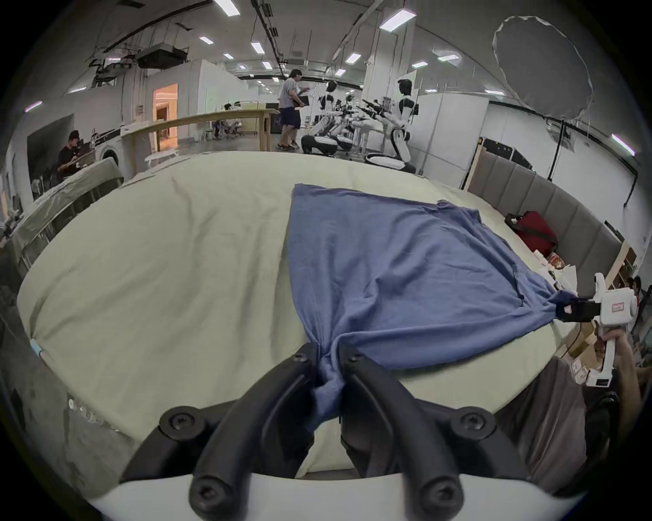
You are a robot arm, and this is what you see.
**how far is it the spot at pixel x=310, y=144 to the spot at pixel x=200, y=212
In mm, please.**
3591

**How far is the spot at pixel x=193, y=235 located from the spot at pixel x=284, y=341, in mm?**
232

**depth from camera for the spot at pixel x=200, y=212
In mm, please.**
320

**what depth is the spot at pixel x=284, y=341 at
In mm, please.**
165

